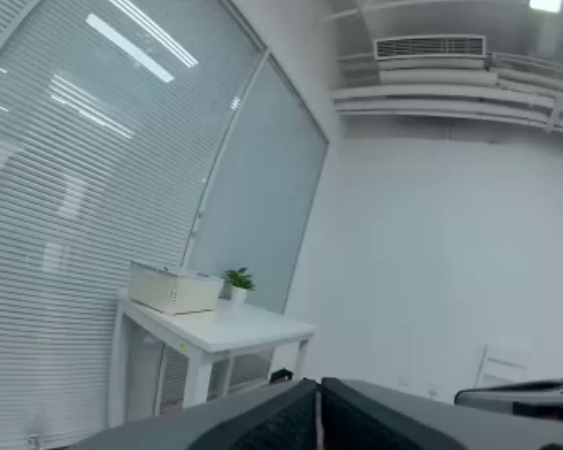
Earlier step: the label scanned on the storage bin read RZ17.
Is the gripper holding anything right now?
No, the gripper doesn't appear to be holding anything.

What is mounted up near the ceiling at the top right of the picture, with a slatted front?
It is an air vent.

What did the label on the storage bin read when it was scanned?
The label on the storage bin read RZ17.

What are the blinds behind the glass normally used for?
Blocking light and giving privacy

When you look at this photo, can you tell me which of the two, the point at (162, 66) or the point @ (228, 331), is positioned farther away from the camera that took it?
the point at (162, 66)

